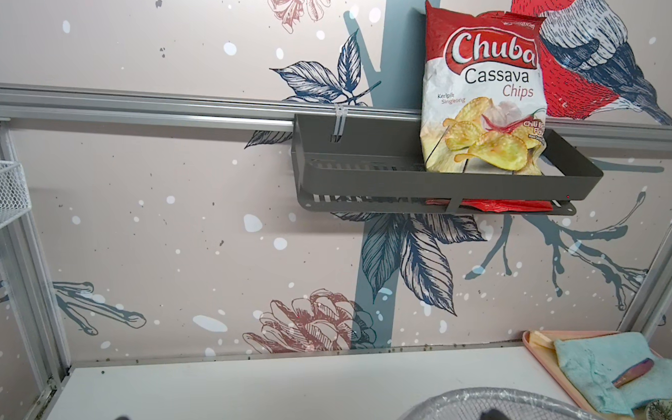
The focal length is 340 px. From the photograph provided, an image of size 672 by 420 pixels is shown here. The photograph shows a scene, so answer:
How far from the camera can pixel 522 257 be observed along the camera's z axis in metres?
0.727

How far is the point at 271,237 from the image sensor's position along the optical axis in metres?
0.586

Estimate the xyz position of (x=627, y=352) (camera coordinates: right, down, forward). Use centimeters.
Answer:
(58.8, 27.6, 74.0)

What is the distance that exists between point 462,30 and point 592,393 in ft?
1.986

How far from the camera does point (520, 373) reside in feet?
2.195

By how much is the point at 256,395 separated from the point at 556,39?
2.349 ft

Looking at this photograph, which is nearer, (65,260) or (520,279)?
(65,260)

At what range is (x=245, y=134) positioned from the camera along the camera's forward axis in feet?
1.705

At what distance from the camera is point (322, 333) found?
67.3 cm

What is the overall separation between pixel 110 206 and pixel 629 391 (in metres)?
0.937

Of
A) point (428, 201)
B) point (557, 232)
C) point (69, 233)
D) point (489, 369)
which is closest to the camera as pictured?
point (428, 201)

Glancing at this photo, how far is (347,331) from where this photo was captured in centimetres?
68.6

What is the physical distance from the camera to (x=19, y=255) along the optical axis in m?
0.461

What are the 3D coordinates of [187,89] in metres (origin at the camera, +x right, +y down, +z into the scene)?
(-0.212, -0.159, 0.476)

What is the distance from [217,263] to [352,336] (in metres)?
0.312

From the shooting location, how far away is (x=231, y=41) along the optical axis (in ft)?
1.559

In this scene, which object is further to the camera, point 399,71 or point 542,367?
point 542,367

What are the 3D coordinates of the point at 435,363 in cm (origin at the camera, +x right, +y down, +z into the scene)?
(18.9, 28.0, 66.3)

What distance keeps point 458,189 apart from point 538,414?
24.4cm

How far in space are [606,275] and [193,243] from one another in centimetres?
85.2

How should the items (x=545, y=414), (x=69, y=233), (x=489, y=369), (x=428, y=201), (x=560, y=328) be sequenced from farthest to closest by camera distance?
(x=560, y=328) → (x=489, y=369) → (x=69, y=233) → (x=428, y=201) → (x=545, y=414)

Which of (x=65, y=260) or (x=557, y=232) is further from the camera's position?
(x=557, y=232)

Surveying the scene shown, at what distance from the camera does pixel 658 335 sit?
0.801 m
